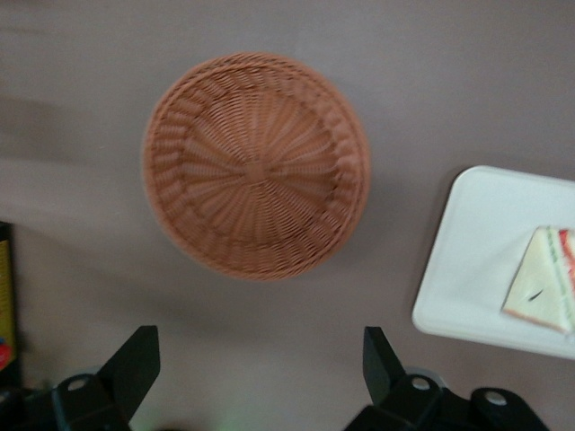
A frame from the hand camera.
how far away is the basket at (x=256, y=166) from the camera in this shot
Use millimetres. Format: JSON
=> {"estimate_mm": 487}
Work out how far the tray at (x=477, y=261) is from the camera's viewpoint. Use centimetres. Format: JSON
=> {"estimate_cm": 51.4}
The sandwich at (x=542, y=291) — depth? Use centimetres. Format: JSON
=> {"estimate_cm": 51.9}
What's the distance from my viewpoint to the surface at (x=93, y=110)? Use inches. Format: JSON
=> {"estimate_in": 19.3}
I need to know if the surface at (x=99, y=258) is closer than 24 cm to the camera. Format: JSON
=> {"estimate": false}
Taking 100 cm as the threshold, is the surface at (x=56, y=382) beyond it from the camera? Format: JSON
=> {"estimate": false}
